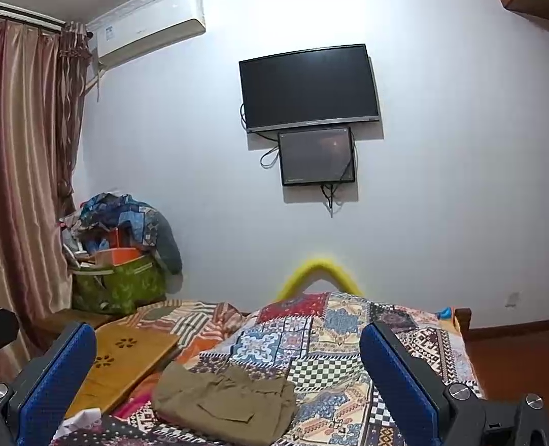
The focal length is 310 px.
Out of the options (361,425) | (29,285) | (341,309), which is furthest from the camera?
(29,285)

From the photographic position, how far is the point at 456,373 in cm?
57.1

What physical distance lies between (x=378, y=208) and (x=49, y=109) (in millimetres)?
2190

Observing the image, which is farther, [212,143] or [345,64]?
[212,143]

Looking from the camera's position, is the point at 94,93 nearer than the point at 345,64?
No

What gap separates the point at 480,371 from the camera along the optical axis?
126.4 centimetres

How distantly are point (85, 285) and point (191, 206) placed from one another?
828 mm

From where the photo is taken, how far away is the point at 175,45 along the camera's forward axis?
175.9cm

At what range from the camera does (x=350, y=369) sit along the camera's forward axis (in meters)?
0.694

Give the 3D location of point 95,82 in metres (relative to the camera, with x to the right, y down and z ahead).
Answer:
(-1.317, -1.106, 1.936)

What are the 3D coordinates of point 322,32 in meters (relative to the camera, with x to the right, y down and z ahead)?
(0.314, -1.081, 1.545)

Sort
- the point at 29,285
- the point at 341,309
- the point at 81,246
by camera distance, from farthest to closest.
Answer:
the point at 81,246, the point at 29,285, the point at 341,309

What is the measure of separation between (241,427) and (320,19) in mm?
1902

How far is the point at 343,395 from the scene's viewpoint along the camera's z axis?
0.545 m

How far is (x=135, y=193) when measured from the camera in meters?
1.971

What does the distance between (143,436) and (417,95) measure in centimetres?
182.4

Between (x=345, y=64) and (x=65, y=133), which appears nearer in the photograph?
(x=345, y=64)

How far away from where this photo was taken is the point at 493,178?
1443 millimetres

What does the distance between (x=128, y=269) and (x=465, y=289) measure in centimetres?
196.9

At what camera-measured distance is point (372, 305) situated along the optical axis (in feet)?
3.207

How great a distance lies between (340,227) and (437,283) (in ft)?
2.195

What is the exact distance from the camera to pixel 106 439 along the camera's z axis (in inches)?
15.57

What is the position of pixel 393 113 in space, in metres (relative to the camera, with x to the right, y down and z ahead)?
(0.655, -0.586, 1.536)
